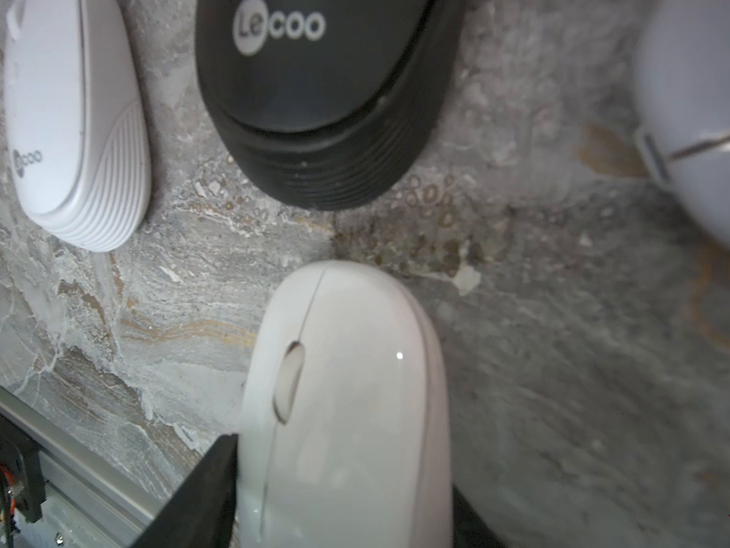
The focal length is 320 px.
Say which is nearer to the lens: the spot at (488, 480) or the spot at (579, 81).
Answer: spot at (579, 81)
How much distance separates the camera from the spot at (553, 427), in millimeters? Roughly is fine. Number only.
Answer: 86
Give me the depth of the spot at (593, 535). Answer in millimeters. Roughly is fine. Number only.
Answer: 89
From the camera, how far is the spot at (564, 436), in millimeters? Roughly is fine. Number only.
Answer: 86
